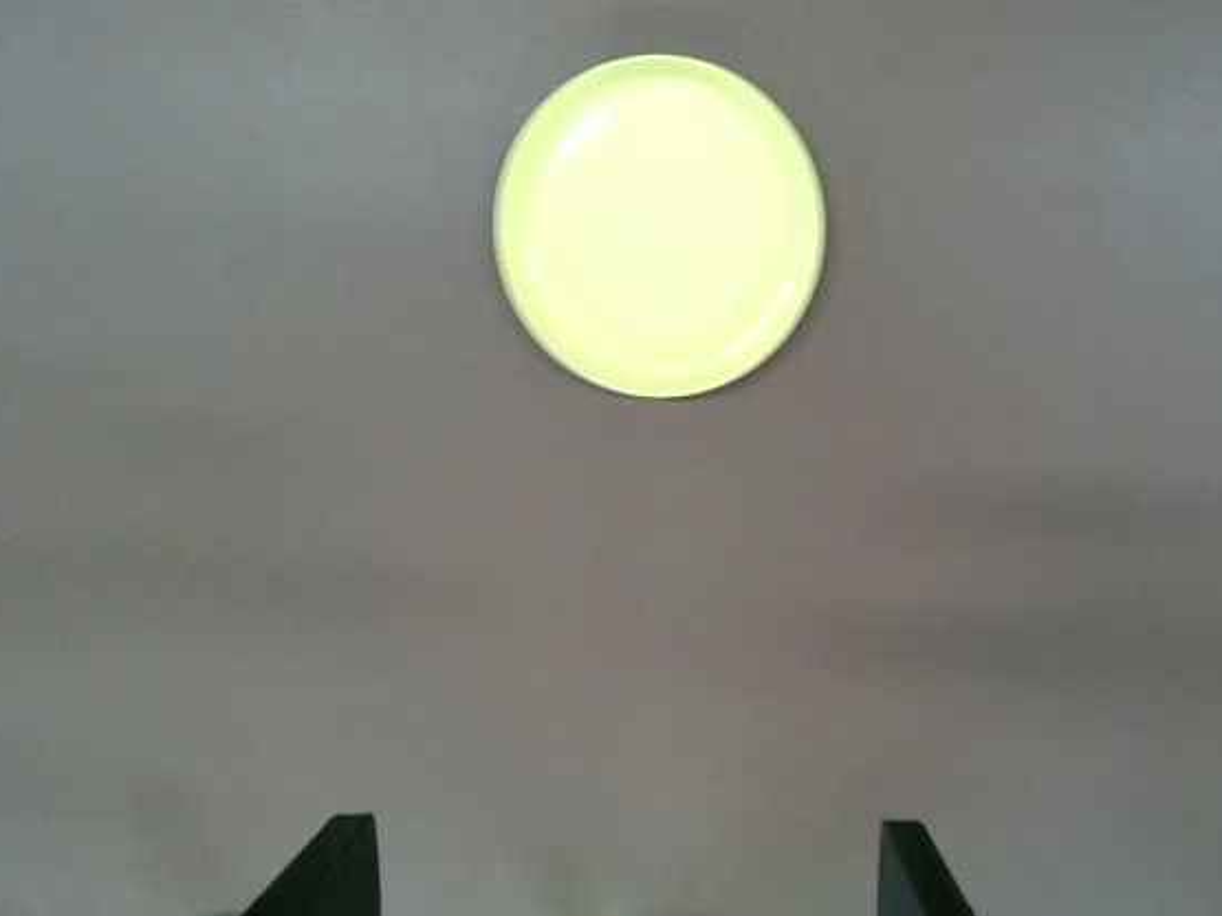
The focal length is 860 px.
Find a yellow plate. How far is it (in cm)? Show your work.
Position in the image: (657, 208)
Edge pixels: (659, 56), (659, 395)
Size in the image = 395 − 56 = 339 px
True size ≈ 18.4 cm
Distance = focal length × true size ÷ size in the image = 860 × 18.4 ÷ 339 = 46.7 cm
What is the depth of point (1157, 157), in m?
0.464
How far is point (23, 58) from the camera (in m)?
0.487
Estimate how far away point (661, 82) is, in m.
0.462
